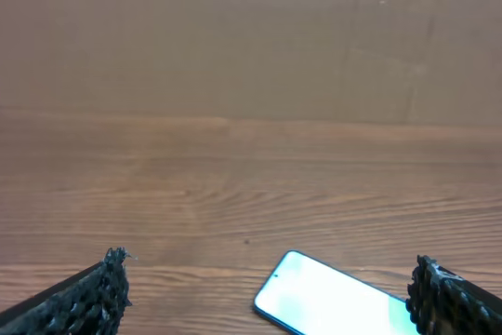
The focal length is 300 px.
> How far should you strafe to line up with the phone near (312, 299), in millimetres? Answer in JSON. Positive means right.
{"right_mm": 35}
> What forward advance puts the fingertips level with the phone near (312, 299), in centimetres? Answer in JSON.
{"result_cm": 11.4}
